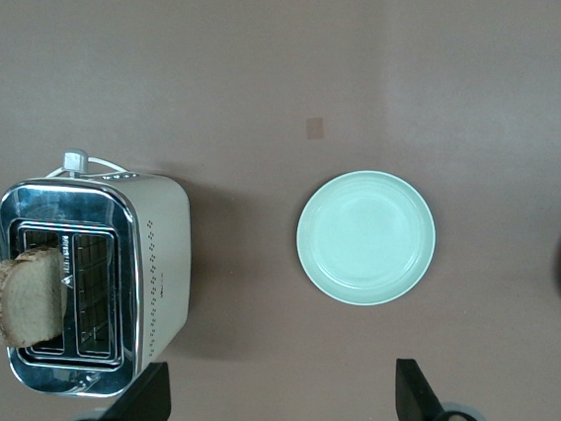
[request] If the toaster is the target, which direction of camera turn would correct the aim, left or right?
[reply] Left
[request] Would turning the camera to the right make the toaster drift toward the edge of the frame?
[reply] Yes
